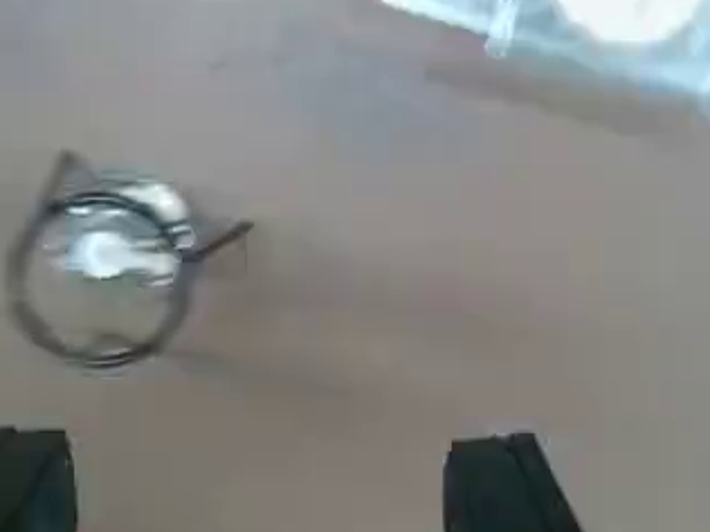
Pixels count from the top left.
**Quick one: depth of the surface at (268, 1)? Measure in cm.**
49.6

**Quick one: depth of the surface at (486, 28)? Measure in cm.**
50.8

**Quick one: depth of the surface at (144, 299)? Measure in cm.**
52.4

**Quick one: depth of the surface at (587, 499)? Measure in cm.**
57.7

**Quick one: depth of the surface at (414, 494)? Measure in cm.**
56.4

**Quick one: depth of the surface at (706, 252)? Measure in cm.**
55.3

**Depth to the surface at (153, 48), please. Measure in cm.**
49.5

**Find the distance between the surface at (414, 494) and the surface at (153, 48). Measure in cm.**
31.9

